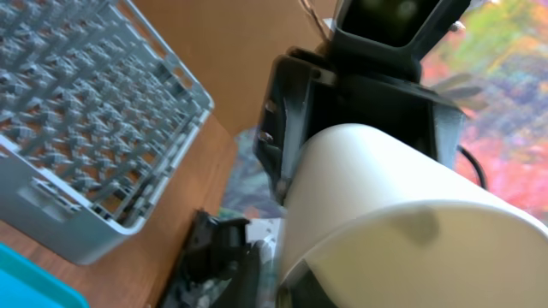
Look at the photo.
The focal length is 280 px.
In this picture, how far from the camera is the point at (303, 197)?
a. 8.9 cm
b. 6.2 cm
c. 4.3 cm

a. 8.9 cm

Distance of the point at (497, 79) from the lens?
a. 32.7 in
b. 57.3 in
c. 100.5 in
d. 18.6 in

a. 32.7 in

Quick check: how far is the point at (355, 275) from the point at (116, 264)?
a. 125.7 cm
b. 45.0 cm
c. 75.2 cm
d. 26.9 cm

b. 45.0 cm

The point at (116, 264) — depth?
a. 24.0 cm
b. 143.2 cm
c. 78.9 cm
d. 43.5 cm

d. 43.5 cm

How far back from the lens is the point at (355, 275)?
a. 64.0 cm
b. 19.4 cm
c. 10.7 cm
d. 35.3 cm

c. 10.7 cm

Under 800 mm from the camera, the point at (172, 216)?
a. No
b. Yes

b. Yes

